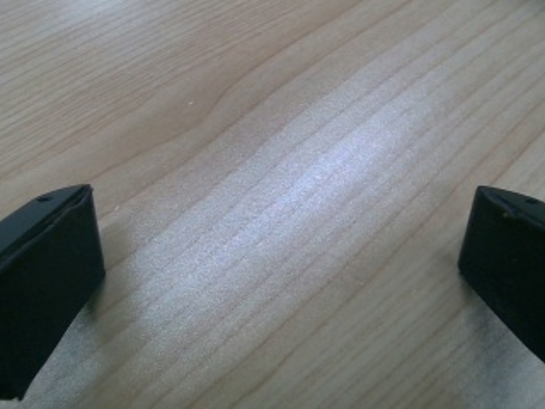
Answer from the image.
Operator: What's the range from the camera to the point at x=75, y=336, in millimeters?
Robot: 88 mm
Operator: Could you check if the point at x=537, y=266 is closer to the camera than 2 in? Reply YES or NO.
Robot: NO
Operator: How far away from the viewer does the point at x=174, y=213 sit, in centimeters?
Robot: 10.1 cm
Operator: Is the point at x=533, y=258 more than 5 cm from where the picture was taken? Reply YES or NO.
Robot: YES
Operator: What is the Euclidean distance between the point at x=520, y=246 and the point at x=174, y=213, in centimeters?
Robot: 8.0 cm
